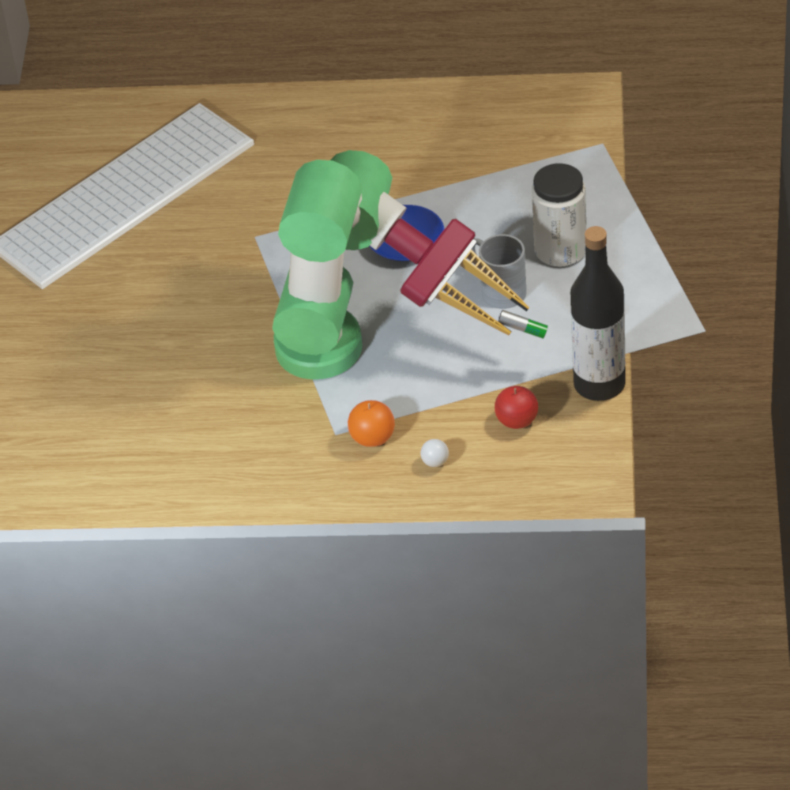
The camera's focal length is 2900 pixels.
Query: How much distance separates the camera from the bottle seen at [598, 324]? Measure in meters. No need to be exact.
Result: 4.1
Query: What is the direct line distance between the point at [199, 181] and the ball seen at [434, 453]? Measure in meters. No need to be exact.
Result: 0.7
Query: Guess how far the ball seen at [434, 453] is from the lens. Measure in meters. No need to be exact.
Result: 4.1
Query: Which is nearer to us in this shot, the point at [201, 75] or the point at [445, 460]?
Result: point at [445, 460]
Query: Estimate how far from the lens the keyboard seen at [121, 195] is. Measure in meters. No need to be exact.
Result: 4.5
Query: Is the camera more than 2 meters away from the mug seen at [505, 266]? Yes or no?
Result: yes
